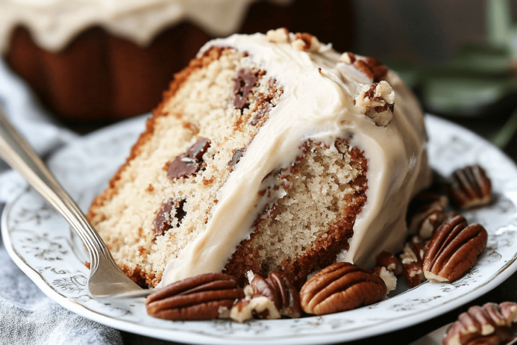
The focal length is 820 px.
Depth reading at the chocolate chip in cake near (188, 160) (metres)? Use a full sentence.
Answer:
Measured from the camera, the chocolate chip in cake near (188, 160) is 0.295 m away.
What's the actual width across the chocolate chip in cake near (188, 160) (metres)? Use a full sentence.
Answer:
A gripper closing on the chocolate chip in cake near (188, 160) needs an opening of about 0.008 m.
Okay, and how long is the chocolate chip in cake near (188, 160) (metres)? Use a full sentence.
Answer:
The maximum extent of the chocolate chip in cake near (188, 160) is roughly 0.020 m.
